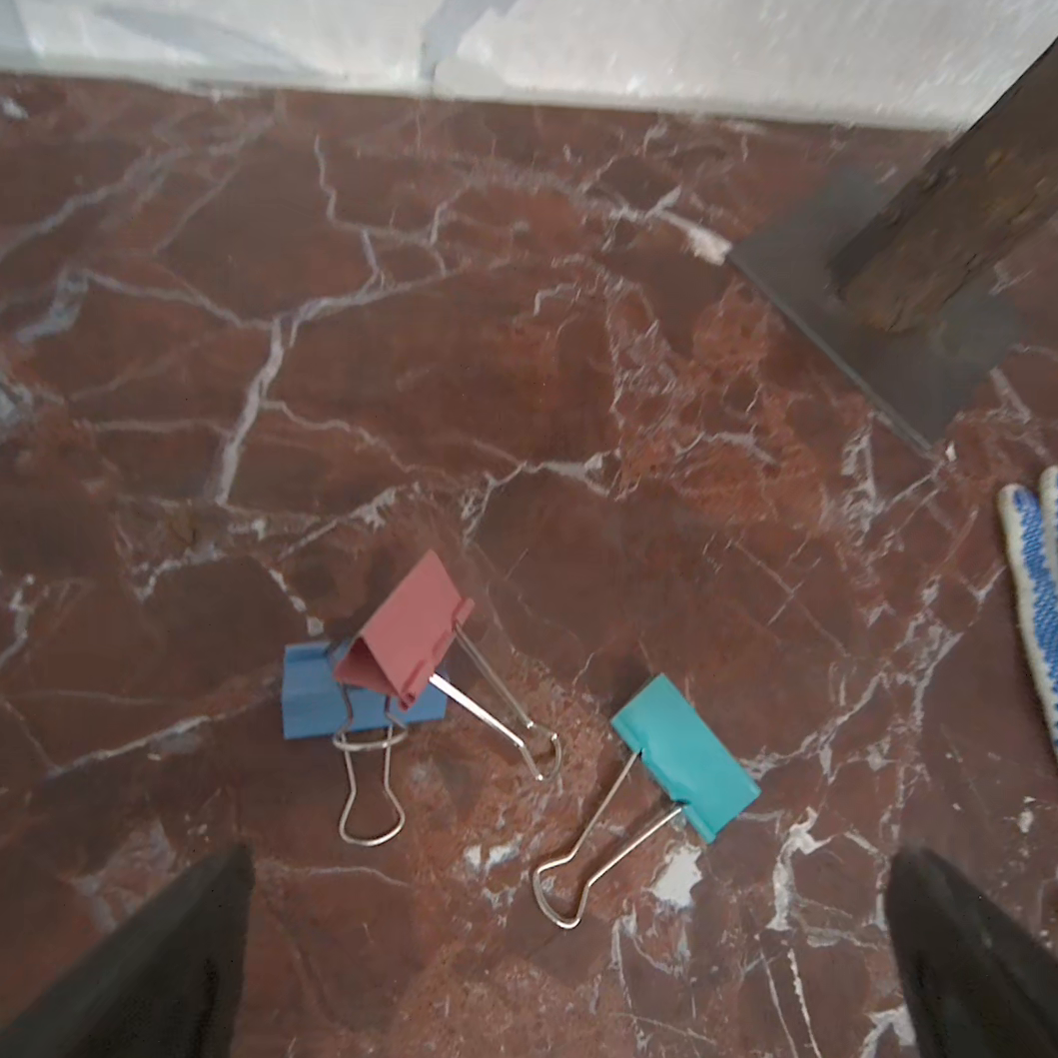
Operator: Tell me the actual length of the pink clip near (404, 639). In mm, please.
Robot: 48
